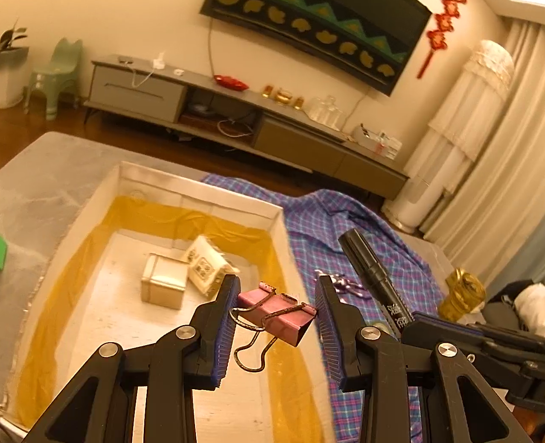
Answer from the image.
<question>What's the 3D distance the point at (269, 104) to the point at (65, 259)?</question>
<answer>156.4cm.</answer>
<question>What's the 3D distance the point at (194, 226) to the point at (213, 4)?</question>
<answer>156.0cm.</answer>
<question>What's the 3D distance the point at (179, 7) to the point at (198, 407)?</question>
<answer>190.2cm.</answer>
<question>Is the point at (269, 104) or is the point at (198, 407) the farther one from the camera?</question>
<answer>The point at (269, 104).</answer>
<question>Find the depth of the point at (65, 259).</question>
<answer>17.7cm.</answer>
